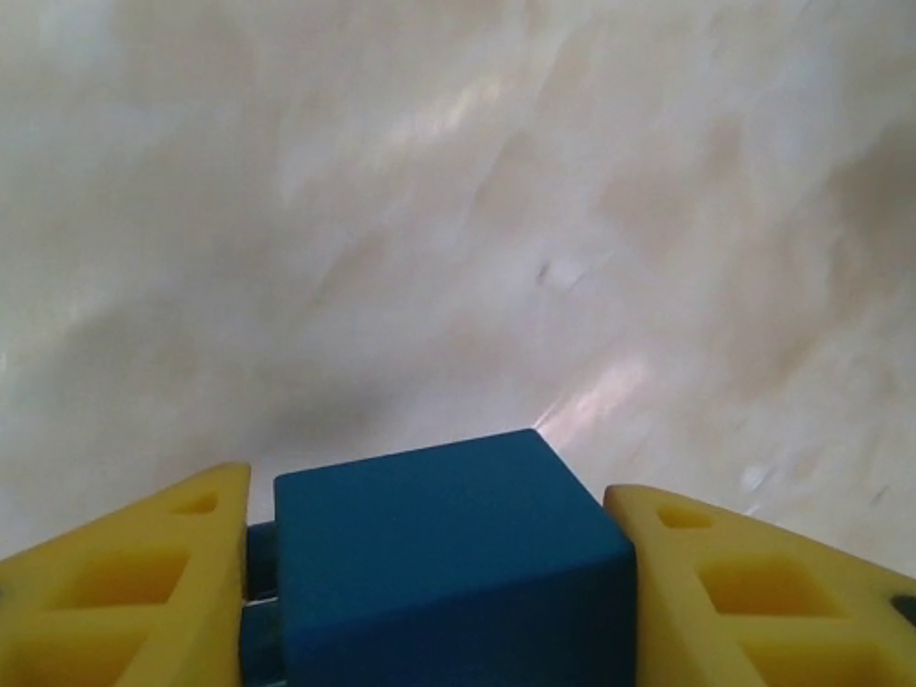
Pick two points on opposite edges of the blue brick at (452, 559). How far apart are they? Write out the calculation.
Real size ≈ 3.8 cm
Endpoints: (279, 559), (634, 559)
Size in pixels = 634 - 279 = 355 px
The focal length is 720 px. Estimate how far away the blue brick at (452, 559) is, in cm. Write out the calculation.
Depth = focal length × real size / size in pixels = 720 × 3.8 / 355 = 7.7 cm
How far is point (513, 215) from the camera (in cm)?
15.0
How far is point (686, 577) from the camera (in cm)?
6.7
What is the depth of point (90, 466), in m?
0.13
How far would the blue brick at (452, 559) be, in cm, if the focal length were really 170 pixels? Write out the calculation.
Depth = focal length × real size / size in pixels = 170 × 3.8 / 355 = 1.8 cm
